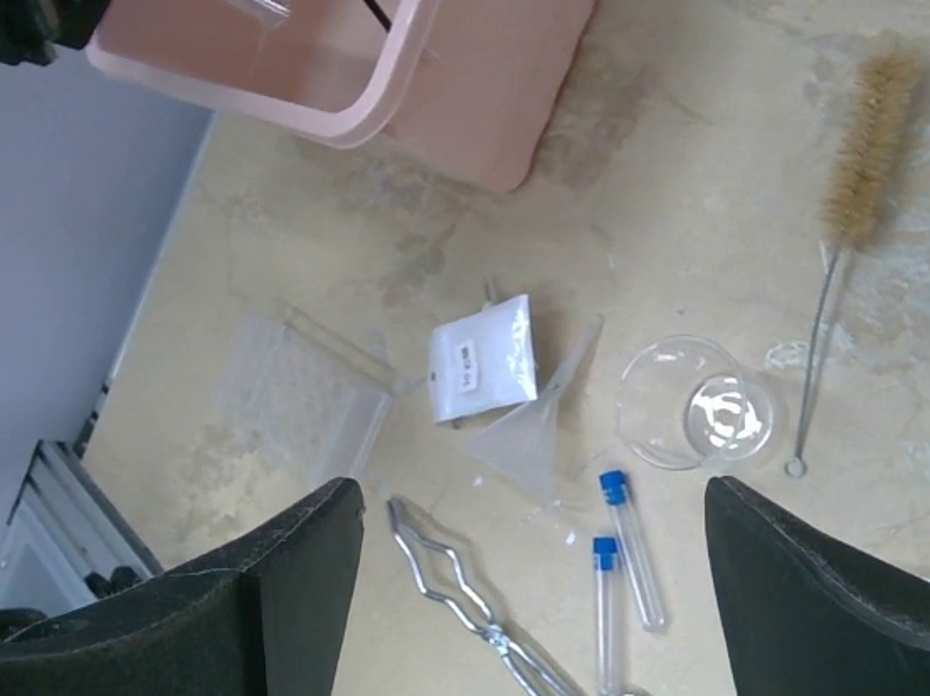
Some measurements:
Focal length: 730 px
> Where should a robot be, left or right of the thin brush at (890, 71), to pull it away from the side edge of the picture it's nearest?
left
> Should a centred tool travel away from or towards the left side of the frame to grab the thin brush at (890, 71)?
away from
